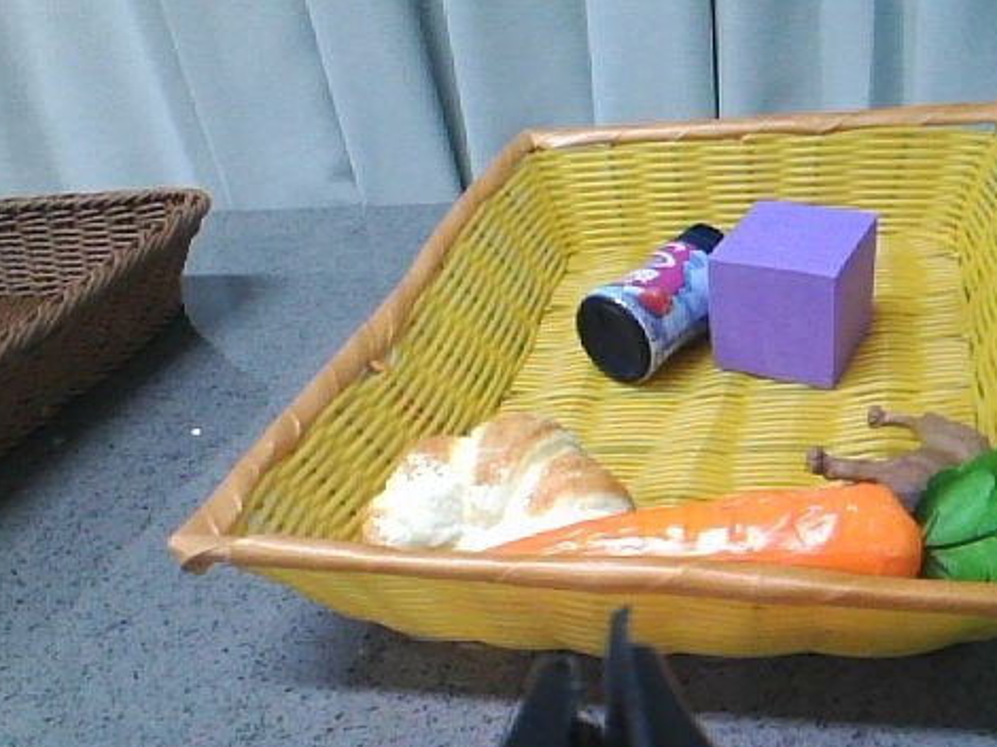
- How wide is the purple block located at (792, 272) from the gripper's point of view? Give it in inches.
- 3.0 in, roughly.
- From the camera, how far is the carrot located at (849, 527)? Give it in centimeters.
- Its depth is about 29.9 cm.
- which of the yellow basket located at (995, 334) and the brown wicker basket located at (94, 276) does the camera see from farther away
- The brown wicker basket is further.
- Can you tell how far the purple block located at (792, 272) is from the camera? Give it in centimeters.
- Approximately 44.7 cm.
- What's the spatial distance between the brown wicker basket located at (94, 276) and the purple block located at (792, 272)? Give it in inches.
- Approximately 13.8 in.
